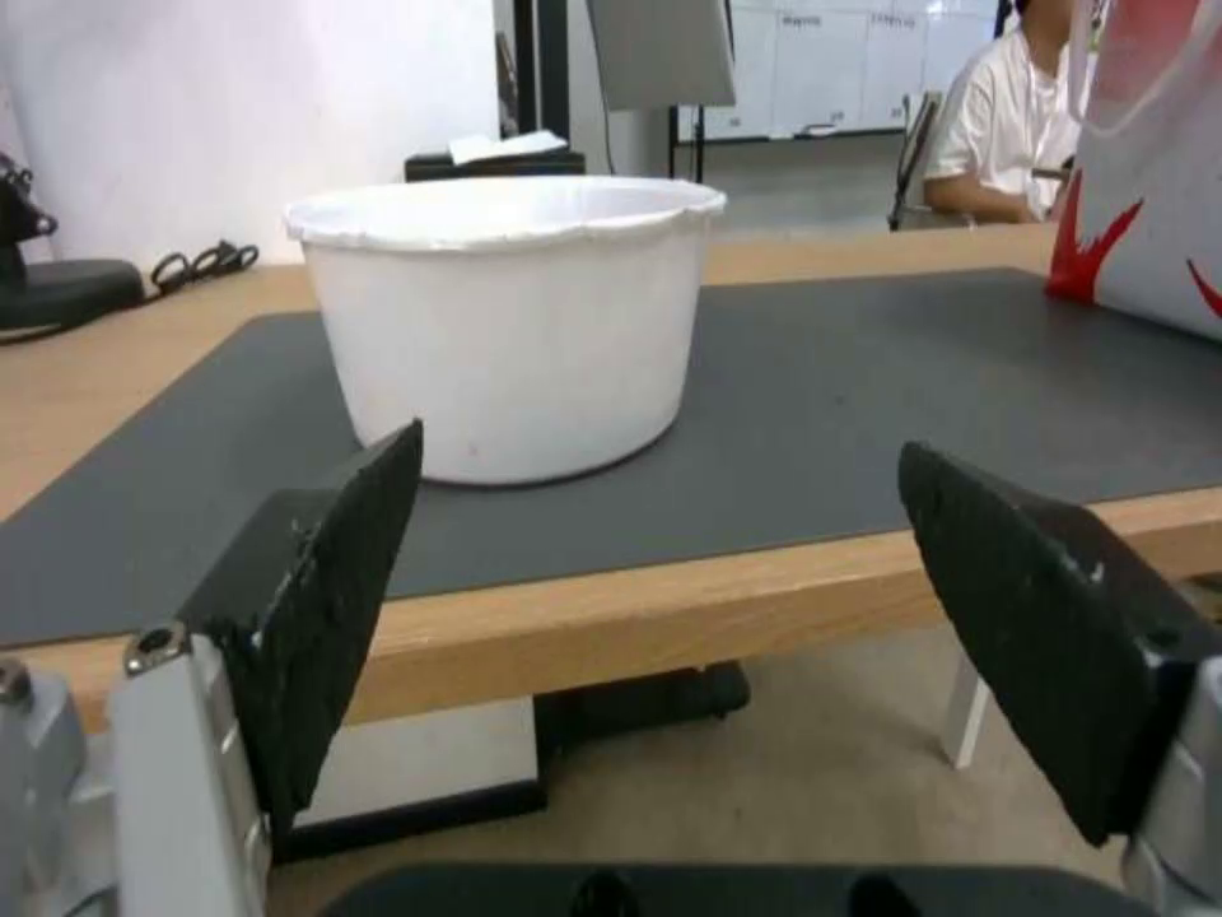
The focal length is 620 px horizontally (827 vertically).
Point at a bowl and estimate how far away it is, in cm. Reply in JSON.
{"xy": [508, 325], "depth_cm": 27.0}
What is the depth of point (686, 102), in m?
1.90
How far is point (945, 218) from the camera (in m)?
2.03
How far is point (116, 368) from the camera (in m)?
0.47
